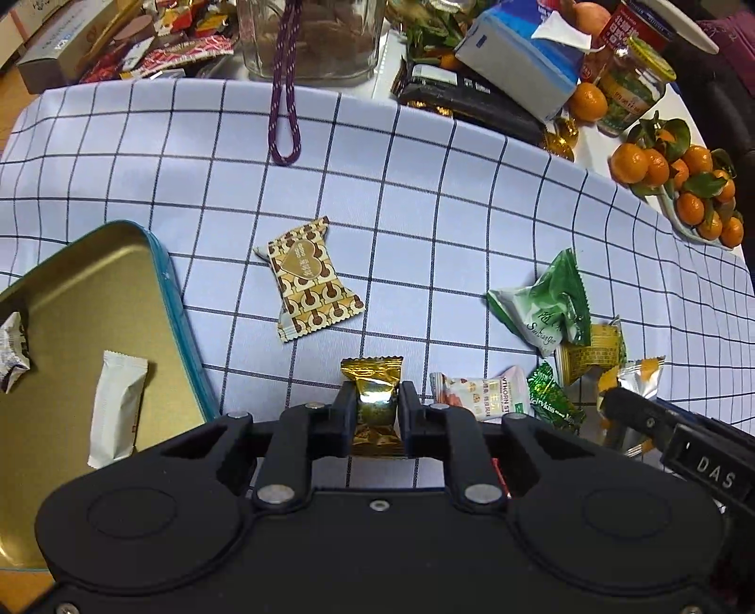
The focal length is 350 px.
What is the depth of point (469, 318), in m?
0.23
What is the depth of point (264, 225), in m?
0.23
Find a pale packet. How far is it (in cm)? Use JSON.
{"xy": [121, 378], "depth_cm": 17.2}
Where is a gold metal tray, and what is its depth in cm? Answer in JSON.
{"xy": [106, 293], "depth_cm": 19.7}
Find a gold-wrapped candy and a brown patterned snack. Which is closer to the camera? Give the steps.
Gold-wrapped candy: at (376, 378), depth ≈ 15.1 cm
Brown patterned snack: at (315, 299), depth ≈ 20.5 cm
Compare the depths: 15.1 < 20.5
Closer: gold-wrapped candy
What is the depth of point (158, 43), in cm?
22.1
